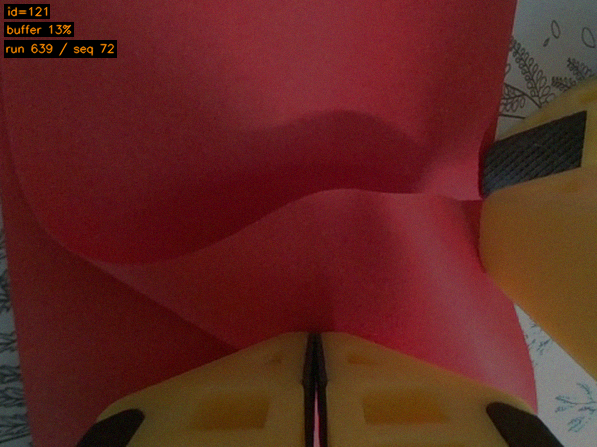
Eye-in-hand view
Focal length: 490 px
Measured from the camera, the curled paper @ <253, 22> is 76 mm away.
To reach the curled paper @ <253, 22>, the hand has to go left.
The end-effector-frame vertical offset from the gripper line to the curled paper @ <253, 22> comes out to 60 mm up.
